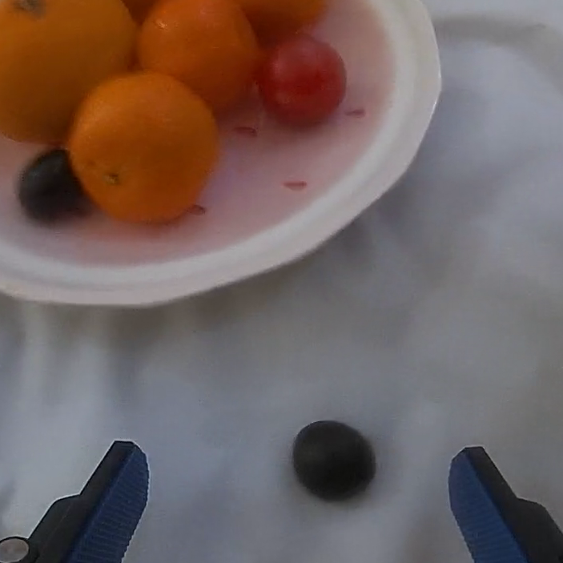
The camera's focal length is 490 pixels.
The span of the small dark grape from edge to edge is 2.4 centimeters.
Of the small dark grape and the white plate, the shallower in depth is the small dark grape.
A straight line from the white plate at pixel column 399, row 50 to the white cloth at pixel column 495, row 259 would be 8.2 centimeters long.
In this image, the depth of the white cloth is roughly 15.1 centimeters.
